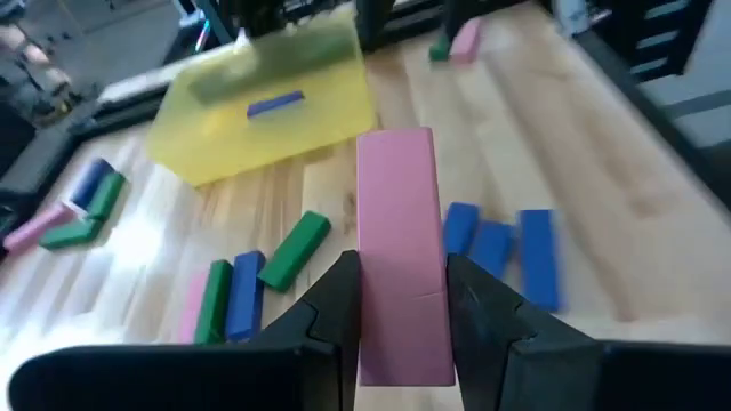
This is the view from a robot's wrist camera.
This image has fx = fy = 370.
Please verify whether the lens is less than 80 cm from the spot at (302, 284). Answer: Yes
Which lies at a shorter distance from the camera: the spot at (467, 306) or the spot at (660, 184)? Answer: The spot at (467, 306)
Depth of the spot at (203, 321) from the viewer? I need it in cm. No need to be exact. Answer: 29 cm
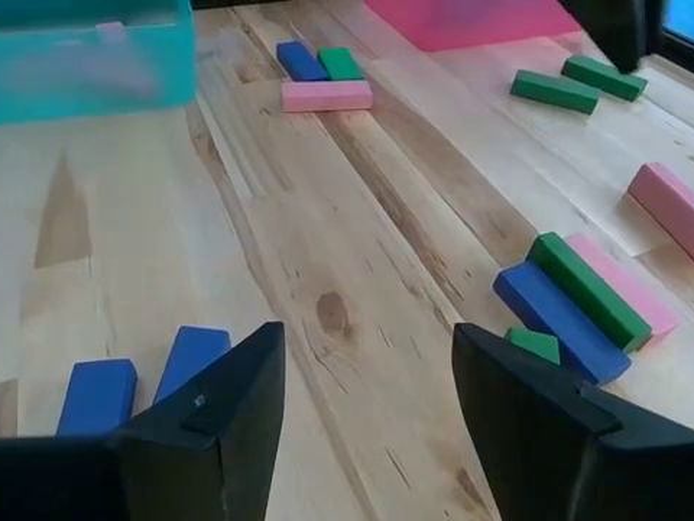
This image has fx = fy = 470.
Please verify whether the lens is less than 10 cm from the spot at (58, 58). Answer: No
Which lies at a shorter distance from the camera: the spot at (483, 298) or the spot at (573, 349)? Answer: The spot at (573, 349)
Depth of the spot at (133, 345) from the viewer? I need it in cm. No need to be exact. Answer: 23 cm
